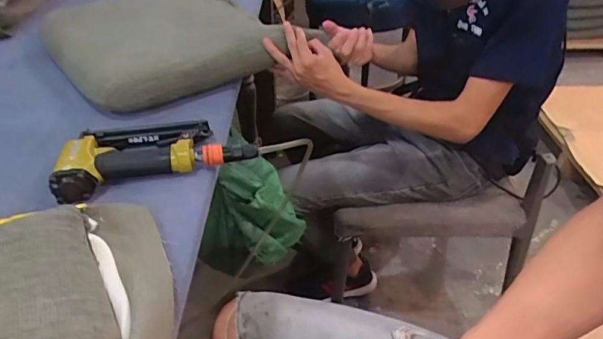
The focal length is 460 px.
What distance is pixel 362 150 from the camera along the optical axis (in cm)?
105.8

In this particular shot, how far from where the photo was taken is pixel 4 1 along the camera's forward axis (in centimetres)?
137.3

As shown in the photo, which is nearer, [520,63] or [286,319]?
[286,319]

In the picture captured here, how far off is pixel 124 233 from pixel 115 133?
0.23 m

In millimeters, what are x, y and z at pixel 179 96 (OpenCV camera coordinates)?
(-213, -128, 799)

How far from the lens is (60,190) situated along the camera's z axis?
0.58m

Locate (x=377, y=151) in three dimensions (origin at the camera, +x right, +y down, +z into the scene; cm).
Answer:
(17.3, -4.1, 105.1)

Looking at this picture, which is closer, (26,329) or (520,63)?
(26,329)

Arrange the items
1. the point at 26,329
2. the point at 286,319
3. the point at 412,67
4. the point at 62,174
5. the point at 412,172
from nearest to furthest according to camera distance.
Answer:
the point at 26,329 < the point at 286,319 < the point at 62,174 < the point at 412,172 < the point at 412,67

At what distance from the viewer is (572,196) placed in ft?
5.71

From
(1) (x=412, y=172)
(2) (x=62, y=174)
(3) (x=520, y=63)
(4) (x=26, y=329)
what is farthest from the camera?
(1) (x=412, y=172)

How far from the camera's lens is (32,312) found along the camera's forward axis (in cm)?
39.0

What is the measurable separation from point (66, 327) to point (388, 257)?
1.19 meters

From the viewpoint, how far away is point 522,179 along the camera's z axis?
114.8cm

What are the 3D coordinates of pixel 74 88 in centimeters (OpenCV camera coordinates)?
(-45.5, -16.2, 91.8)

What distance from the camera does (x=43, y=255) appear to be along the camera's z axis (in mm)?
442

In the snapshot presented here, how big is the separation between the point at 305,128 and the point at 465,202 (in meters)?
0.57

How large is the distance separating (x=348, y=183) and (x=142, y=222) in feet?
1.74

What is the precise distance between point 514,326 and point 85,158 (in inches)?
21.38

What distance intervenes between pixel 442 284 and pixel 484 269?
14.6 centimetres

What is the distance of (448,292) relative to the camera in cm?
137.7

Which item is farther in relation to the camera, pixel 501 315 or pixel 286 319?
pixel 286 319

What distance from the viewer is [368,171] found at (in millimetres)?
1004
